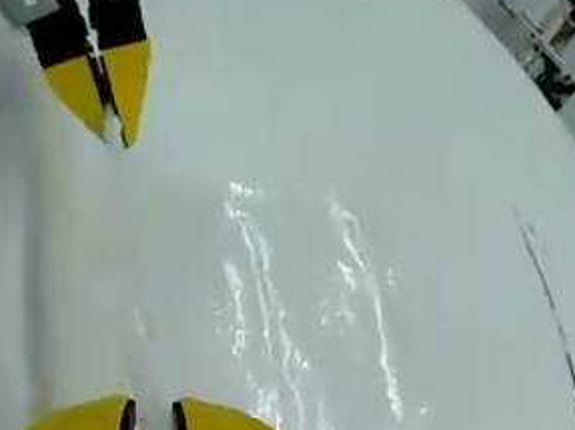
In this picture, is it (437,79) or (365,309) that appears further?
(437,79)

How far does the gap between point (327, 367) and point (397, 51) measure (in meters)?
0.478

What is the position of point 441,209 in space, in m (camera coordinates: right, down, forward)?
(0.151, -0.004, 0.391)

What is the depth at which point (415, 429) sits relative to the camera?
0.250m

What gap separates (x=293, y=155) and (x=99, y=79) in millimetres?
184

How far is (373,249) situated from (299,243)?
6.6 centimetres

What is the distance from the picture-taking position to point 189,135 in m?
0.289

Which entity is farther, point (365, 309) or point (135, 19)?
point (365, 309)

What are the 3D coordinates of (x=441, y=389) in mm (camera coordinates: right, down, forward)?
(120, 123, 277)

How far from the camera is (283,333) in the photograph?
0.241 metres

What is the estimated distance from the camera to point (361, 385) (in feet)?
0.813

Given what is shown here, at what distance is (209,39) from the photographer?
37.1 cm

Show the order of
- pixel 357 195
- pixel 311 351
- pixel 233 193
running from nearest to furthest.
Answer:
pixel 311 351
pixel 233 193
pixel 357 195

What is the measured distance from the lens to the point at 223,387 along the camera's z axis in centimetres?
20.6

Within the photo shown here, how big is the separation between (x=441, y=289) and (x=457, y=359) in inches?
2.30

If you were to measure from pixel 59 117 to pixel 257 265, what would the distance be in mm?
162

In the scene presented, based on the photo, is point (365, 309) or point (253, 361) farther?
point (365, 309)

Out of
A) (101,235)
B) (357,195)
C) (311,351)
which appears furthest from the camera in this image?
(357,195)

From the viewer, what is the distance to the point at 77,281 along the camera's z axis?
7.72 inches

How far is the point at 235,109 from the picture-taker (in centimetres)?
32.8

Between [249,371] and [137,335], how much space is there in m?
0.064

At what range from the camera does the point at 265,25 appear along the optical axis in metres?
0.435

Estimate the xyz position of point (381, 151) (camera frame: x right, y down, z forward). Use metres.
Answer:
(0.091, -0.058, 0.391)
